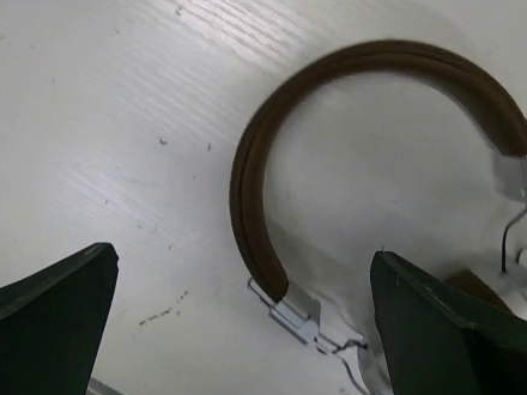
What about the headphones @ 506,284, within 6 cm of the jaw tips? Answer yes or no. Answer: no
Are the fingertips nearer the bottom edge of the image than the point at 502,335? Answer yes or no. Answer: no
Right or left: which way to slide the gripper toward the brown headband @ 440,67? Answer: right
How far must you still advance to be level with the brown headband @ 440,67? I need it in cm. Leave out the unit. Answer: 10.2
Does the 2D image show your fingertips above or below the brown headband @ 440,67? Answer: below
